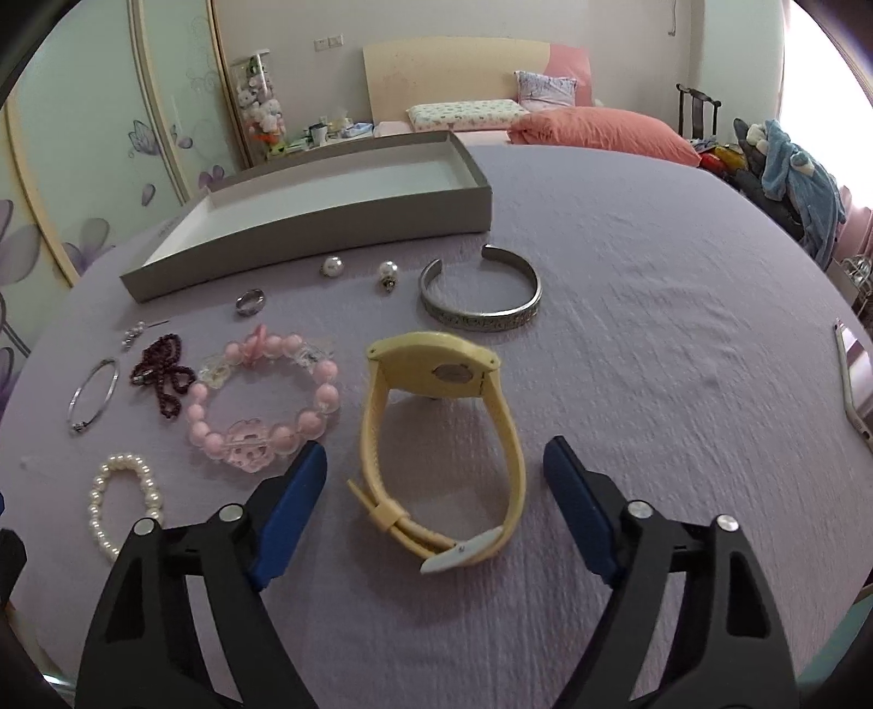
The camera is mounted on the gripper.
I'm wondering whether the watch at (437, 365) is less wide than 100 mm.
yes
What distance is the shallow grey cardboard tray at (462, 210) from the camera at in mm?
209 mm
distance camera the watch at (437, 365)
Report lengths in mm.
120 mm
